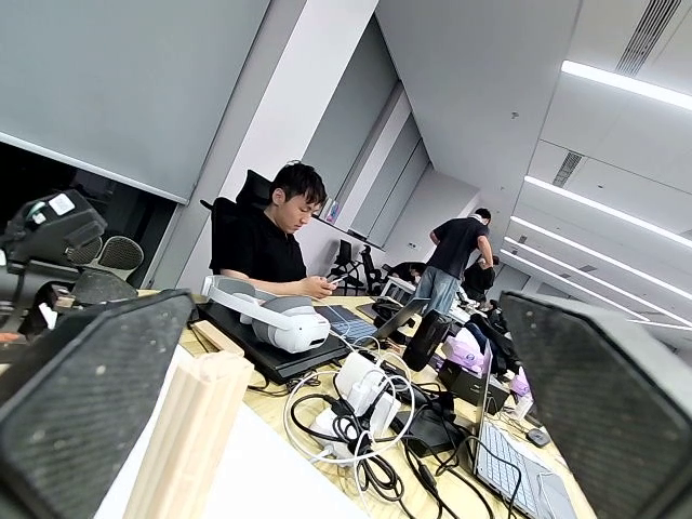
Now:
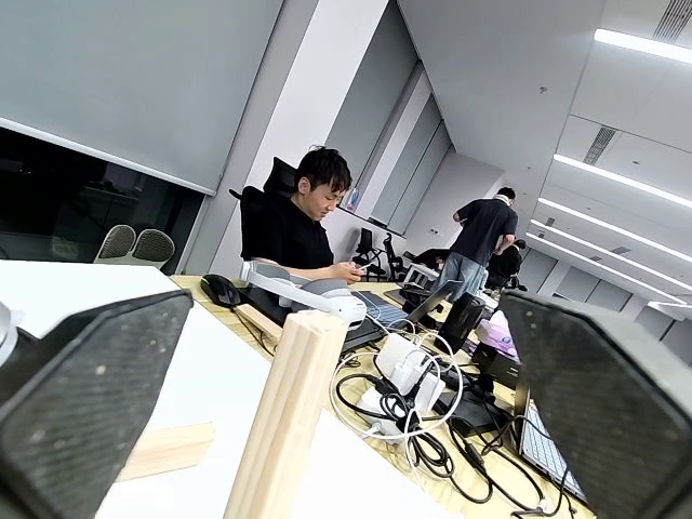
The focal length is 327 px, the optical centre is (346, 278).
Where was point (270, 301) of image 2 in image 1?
[231, 317]
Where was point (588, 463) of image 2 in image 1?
on the gripper
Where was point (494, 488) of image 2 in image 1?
[444, 510]
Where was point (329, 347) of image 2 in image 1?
[224, 393]
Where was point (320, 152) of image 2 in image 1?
[296, 167]
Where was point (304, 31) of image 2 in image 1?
[283, 48]
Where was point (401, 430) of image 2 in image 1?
[352, 453]
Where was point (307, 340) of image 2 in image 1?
[194, 389]
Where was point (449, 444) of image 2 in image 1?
[402, 466]
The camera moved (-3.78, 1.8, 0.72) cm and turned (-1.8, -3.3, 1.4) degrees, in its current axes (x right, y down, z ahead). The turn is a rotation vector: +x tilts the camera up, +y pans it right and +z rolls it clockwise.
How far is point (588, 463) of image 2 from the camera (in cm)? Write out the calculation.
Same point in image 1: it moves with the camera, so can't triangulate
Estimated depth ≈ 6.4 cm
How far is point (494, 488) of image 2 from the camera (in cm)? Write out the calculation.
Same point in image 1: (444, 510)
Lens distortion: small
Without the rotation = (444, 510) rotated by (1.8, 3.3, -1.4) degrees = (468, 497)
Parallax in x = 468 - 494 = -26 px
Pixels from centre = 468 - 346 = 122 px
Depth = (focal length · move right - pixels from centre · move ahead) / parallax = (327 · (-3.78) - 122 · 0.72) / (-26) = (-1236.06 - 87.84) / (-26) = -1323.9 / (-26) = 50.9 cm
